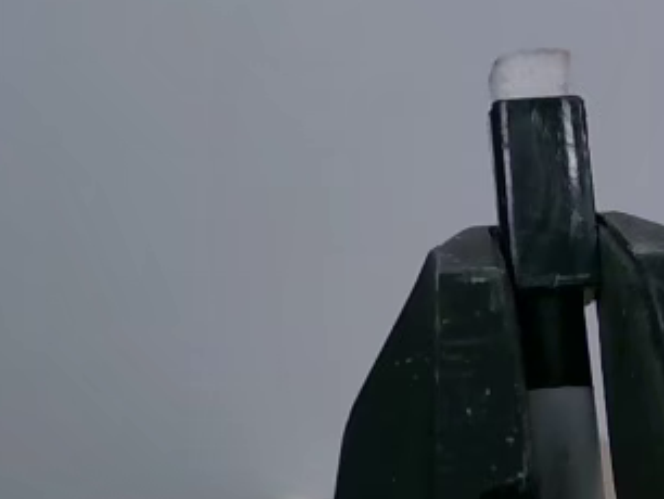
What's the 3D distance point 608,352 to the marker at 543,176? Answer in a sentence.
Measured in 3D, the distance from point 608,352 to the marker at 543,176 is 2.1 centimetres.
What's the distance to point 569,135 from the camera position? Answer in a sentence.
The distance between the camera and point 569,135 comes out to 9.5 centimetres.
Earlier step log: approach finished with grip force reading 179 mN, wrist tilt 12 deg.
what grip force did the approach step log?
179 mN
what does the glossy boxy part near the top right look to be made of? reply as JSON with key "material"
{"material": "plastic"}
Find the depth of the marker at 543,176. Answer in a sentence.
From the lens, the marker at 543,176 is about 9.4 centimetres away.
Is point 352,497 nearer the camera than point 597,250, or is it the reverse? Answer in a sentence.
The nearer to the camera, of point 352,497 and point 597,250, is point 352,497.
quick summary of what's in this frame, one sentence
Two dark gripper jaws hold an upright, marker-like object with a dark glossy cap and a whitish tip against a plain grey background.
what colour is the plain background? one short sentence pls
The background is grey.
